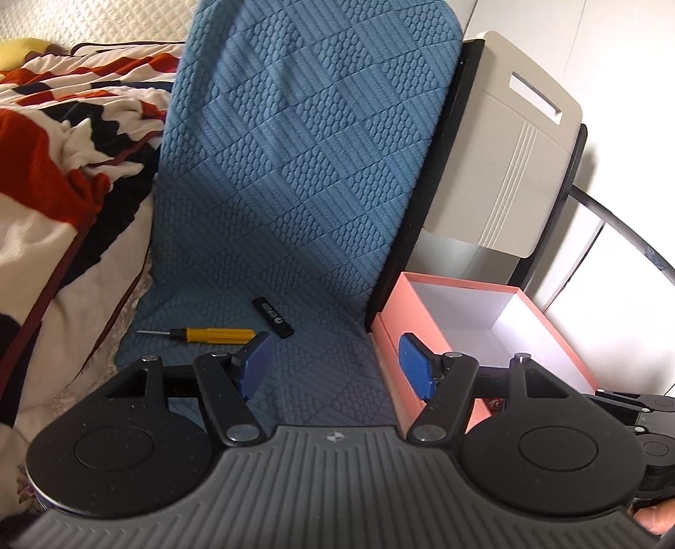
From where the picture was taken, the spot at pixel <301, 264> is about 0.480 metres away.
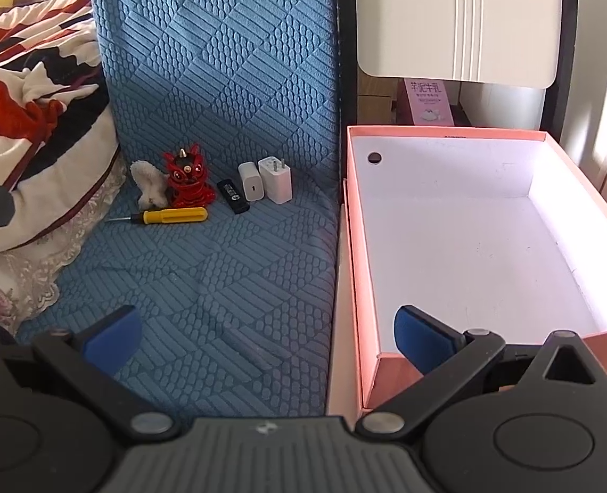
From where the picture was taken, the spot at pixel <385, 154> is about 0.510 metres away.
